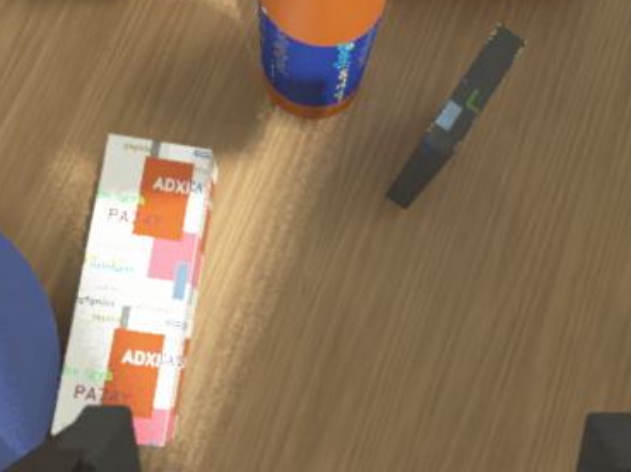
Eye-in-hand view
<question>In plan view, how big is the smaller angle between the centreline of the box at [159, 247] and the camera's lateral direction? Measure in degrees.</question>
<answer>82°</answer>
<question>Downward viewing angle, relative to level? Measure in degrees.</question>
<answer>78°</answer>
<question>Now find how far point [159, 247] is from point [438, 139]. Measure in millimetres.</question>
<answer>123 mm</answer>
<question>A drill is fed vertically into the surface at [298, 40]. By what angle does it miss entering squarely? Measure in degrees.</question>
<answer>90°</answer>
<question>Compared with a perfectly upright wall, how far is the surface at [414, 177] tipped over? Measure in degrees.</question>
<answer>0°</answer>
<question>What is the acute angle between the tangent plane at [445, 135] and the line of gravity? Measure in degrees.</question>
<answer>90°</answer>
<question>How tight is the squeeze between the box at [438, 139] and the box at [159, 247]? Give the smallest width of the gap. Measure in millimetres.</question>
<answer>82 mm</answer>
